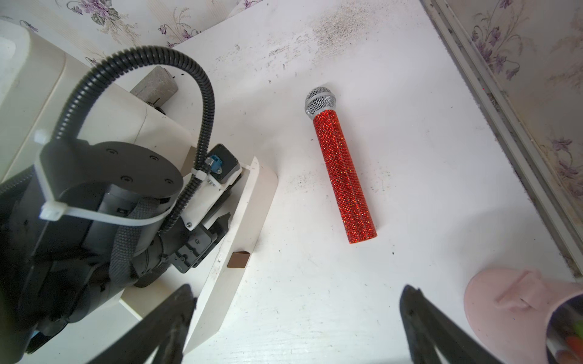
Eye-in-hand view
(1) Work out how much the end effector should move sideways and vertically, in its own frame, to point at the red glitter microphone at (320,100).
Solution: 3.9 centimetres to the right, 5.1 centimetres up
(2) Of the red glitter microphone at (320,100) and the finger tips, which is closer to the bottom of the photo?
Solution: the finger tips
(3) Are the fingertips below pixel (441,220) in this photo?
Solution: yes
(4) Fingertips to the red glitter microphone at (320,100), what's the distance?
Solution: approximately 27.8 centimetres
